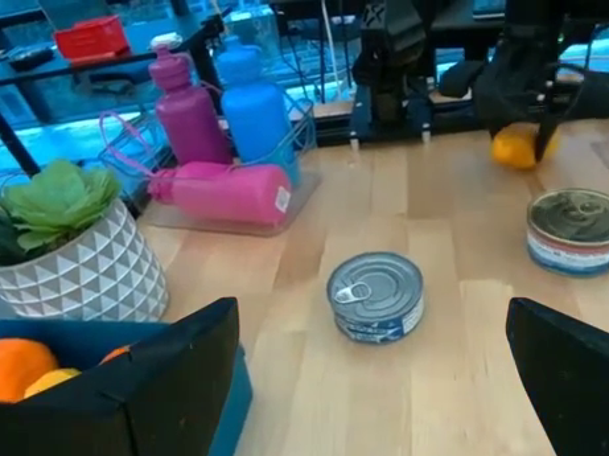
Would it be wrong to deny that the yellow fruit at 514,139 is to the left of the pink bottle at 217,192, from the camera's perspective?
no

Which side of the pink bottle at 217,192, right or left, should a spoon go if it must sit between the pink bottle at 217,192 and the yellow fruit at 514,139 in the picture?
right

